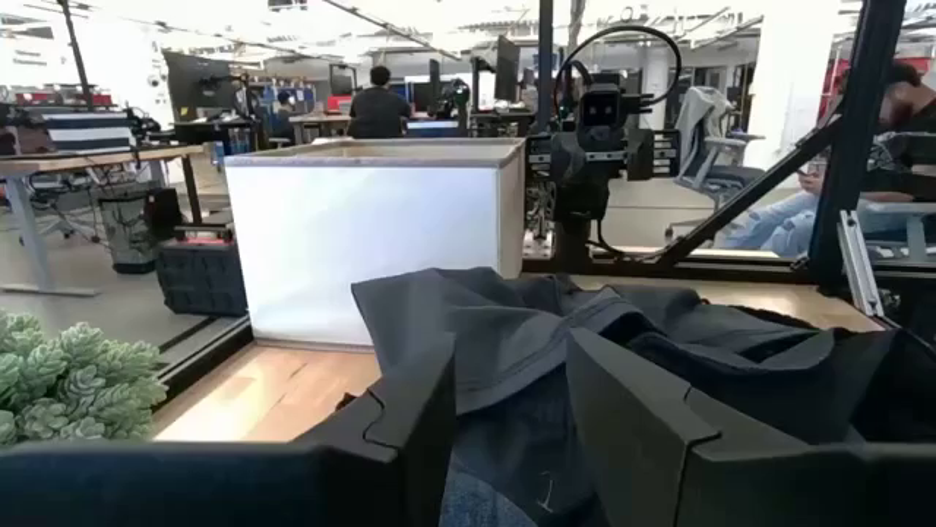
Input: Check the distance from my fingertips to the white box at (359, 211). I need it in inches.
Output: 15.6 inches away.
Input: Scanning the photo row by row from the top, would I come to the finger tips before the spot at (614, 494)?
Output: Yes.
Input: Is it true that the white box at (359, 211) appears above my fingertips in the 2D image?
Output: Yes.
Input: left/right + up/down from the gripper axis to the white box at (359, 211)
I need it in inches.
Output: You'd move 4.9 inches to the left and 2.2 inches down.
